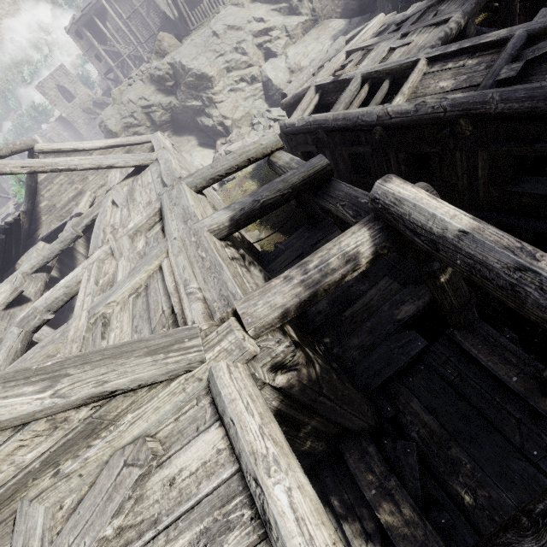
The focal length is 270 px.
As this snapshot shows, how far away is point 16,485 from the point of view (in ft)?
8.20

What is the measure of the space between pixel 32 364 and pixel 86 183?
13.9 m

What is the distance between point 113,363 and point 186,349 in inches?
23.0

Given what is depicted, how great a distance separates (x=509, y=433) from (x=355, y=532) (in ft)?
7.73

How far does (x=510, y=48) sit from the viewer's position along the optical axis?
5793 mm

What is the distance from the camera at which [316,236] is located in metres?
7.44

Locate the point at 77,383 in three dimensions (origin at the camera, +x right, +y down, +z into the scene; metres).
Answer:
(-1.55, 0.87, 2.16)

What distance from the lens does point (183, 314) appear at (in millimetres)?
3330

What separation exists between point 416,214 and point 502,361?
9.78 feet

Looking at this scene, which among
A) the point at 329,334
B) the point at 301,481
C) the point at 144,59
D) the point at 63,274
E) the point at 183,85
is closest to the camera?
the point at 301,481

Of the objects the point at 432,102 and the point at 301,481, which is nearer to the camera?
the point at 301,481

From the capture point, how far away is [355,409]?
371 centimetres

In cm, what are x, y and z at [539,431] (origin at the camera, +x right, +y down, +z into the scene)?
(329, 195, 338)

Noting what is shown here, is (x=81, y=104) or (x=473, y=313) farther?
(x=81, y=104)

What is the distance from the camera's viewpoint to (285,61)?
18.6 metres

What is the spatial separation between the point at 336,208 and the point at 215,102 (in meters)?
18.6

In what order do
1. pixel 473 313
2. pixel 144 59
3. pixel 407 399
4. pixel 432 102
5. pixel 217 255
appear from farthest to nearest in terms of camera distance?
pixel 144 59 > pixel 432 102 > pixel 407 399 > pixel 473 313 > pixel 217 255

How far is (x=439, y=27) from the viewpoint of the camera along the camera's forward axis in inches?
328

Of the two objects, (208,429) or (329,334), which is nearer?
(208,429)

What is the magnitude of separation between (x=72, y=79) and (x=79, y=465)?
210 ft

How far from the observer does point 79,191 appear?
13.2 metres

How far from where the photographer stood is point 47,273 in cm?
1029

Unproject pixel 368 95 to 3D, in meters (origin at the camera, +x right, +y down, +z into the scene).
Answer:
(3.25, -6.08, 9.34)
